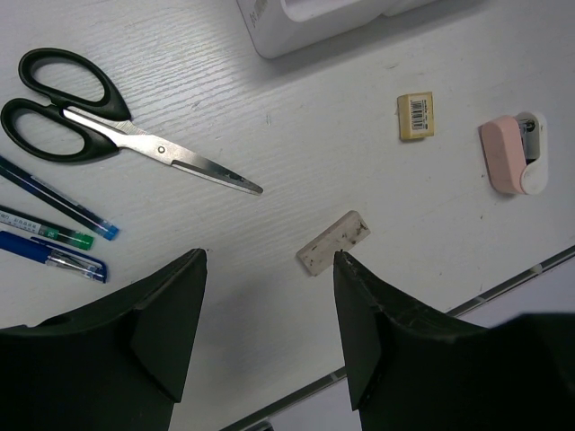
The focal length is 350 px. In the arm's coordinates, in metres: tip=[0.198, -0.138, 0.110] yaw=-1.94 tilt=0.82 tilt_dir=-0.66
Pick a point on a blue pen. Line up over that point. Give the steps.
Blue pen: pixel (48, 253)
Going straight down, the gripper lands at: (232, 227)
Offset right in the image ≈ -0.114 m
Offset up in the image ≈ -0.012 m
Image right, in the arm's axes = (cos(yaw), sin(yaw)) = (cos(-1.94), sin(-1.94)) = (-0.361, -0.933)
Image up, in the arm's axes = (-sin(yaw), cos(yaw)) = (0.933, -0.361)
Move = offset right × image right + offset up × image up = -0.114 × (-0.361, -0.933) + (-0.012) × (0.933, -0.361) = (0.030, 0.111) m
Target = tip + move = (0.198, -0.138) + (0.030, 0.111) = (0.228, -0.027) m
Distance to move = √(0.030² + 0.111²) = 0.115 m
Lined up before moving (within 0.02 m)? 0.115 ≥ 0.02, so no
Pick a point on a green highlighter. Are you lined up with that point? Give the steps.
Green highlighter: pixel (66, 237)
Going straight down, the gripper lands at: (232, 227)
Offset right in the image ≈ -0.103 m
Offset up in the image ≈ -0.002 m
Image right, in the arm's axes = (cos(yaw), sin(yaw)) = (cos(-1.94), sin(-1.94)) = (-0.361, -0.933)
Image up, in the arm's axes = (-sin(yaw), cos(yaw)) = (0.933, -0.361)
Move = offset right × image right + offset up × image up = -0.103 × (-0.361, -0.933) + (-0.002) × (0.933, -0.361) = (0.035, 0.097) m
Target = tip + move = (0.198, -0.138) + (0.035, 0.097) = (0.233, -0.041) m
Distance to move = √(0.035² + 0.097²) = 0.103 m
Lined up (within 0.02 m)? 0.103 ≥ 0.02, so no
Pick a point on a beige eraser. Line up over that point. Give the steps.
Beige eraser: pixel (416, 107)
Going straight down, the gripper lands at: (232, 227)
Offset right in the image ≈ 0.132 m
Offset up in the image ≈ 0.084 m
Image right, in the arm's axes = (cos(yaw), sin(yaw)) = (cos(-1.94), sin(-1.94)) = (-0.361, -0.933)
Image up, in the arm's axes = (-sin(yaw), cos(yaw)) = (0.933, -0.361)
Move = offset right × image right + offset up × image up = 0.132 × (-0.361, -0.933) + 0.084 × (0.933, -0.361) = (0.031, -0.153) m
Target = tip + move = (0.198, -0.138) + (0.031, -0.153) = (0.229, -0.291) m
Distance to move = √(0.031² + (-0.153)²) = 0.156 m
Lined up before moving (within 0.02 m)? 0.156 ≥ 0.02, so no
